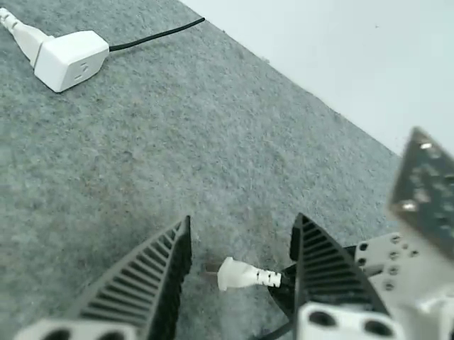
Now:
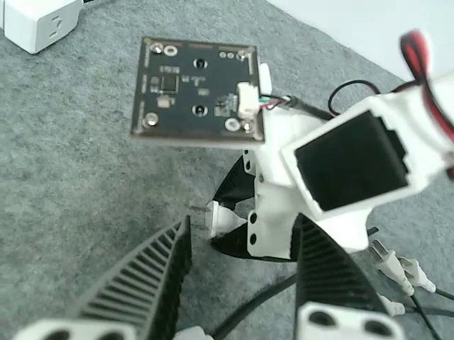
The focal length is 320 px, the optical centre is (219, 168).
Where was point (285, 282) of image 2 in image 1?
[269, 335]
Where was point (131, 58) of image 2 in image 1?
[144, 104]
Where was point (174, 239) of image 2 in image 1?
on the gripper
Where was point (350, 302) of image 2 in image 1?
on the gripper
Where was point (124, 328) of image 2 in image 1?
on the gripper
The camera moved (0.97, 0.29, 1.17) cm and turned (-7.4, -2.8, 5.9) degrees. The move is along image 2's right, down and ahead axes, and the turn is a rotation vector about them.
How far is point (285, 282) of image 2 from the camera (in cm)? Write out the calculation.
Same point in image 1: (269, 335)
Lens distortion: small
Without the rotation = (269, 335) rotated by (7.4, 2.8, -5.9) degrees = (296, 280)
Parallax in x = 296 - 285 = 11 px
Pixels from centre = 296 - 219 = 77 px
Depth = (focal length × move right - pixels from centre × move ahead) / parallax = (320 × 0.97 - 77 × 1.17) / 11 = (310.4 - 90.09) / 11 = 220.31 / 11 = 20.0 cm
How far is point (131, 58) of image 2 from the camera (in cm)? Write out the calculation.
Same point in image 1: (144, 104)
Lens distortion: small
Without the rotation = (144, 104) rotated by (7.4, 2.8, -5.9) degrees = (150, 68)
Parallax in x = 150 - 131 = 19 px
Pixels from centre = 150 - 219 = -69 px
Depth = (focal length × move right - pixels from centre × move ahead) / parallax = (320 × 0.97 - (-69) × 1.17) / 19 = (310.4 - (-80.73)) / 19 = 391.13 / 19 = 20.6 cm
